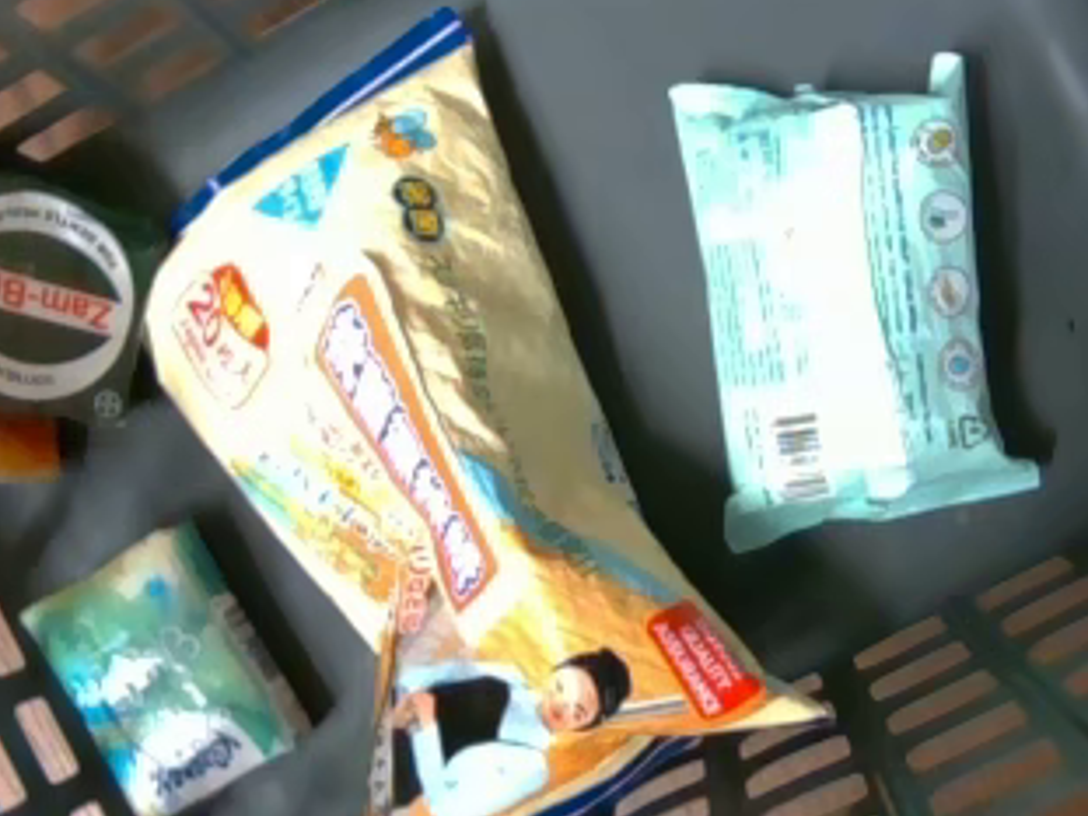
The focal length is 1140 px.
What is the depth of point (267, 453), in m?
0.322
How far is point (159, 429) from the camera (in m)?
0.350
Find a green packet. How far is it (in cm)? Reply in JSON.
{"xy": [827, 176], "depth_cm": 29.4}
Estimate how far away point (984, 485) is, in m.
0.305
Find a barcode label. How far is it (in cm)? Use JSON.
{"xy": [795, 443], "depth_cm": 30.5}
